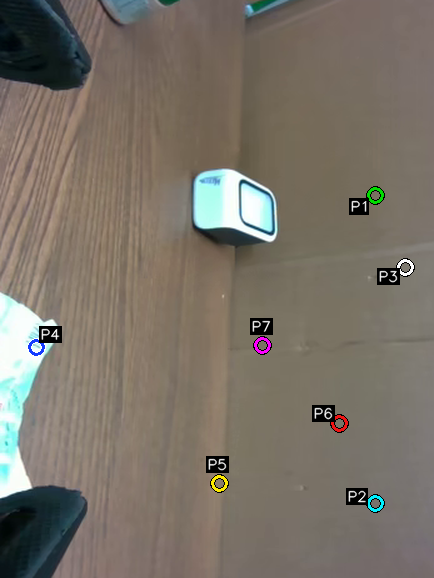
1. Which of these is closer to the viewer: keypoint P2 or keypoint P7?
keypoint P2
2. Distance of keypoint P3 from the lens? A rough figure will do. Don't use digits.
five hundred eighty-nine millimetres
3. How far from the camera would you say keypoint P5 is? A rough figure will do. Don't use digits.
five hundred seventy millimetres
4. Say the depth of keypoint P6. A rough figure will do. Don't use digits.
five hundred forty-nine millimetres
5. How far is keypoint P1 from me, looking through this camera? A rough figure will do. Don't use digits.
six hundred fifty-four millimetres
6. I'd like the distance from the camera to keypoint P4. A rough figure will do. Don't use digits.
two hundred eighty-three millimetres
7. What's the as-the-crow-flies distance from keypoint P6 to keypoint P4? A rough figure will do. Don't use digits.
four hundred twenty-one millimetres
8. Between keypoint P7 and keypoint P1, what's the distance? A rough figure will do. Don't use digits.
three hundred three millimetres
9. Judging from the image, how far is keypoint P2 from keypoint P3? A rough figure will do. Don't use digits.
three hundred twenty-two millimetres
